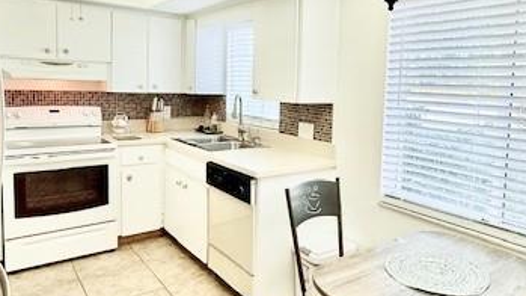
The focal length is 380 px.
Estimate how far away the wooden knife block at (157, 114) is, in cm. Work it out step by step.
Endpoints: (161, 96), (151, 133)
Physical size ≈ 40.8 cm
Apparent size = √((161 − 151)² + (133 − 96)²) = 38 px
Distance = focal length × physical size / apparent size = 380 × 40.8 / 38 = 408.0 cm
